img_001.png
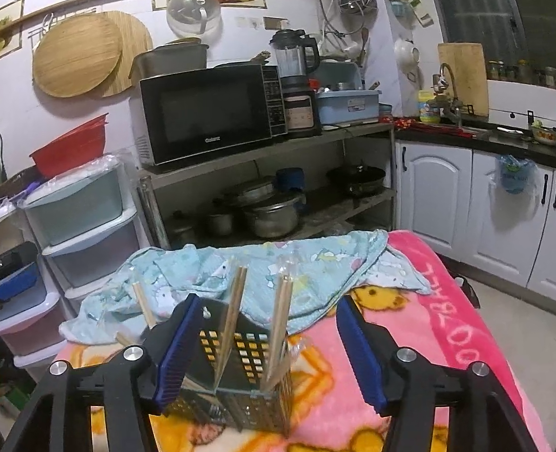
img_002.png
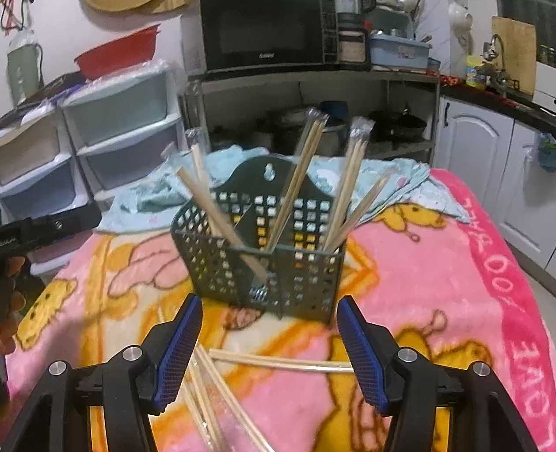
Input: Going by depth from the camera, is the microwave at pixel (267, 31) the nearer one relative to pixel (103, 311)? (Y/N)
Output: N
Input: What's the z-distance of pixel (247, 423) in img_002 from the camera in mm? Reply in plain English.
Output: The depth is 194 mm.
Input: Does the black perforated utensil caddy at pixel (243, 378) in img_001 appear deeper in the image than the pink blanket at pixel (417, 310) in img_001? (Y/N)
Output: N
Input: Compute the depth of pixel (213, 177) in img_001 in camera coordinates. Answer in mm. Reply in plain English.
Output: Depth: 1167 mm.
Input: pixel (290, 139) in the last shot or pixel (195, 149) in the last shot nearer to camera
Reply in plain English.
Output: Pixel (195, 149) in the last shot is the nearer one.
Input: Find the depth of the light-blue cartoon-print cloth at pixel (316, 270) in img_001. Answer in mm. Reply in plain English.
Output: Estimated at 518 mm.
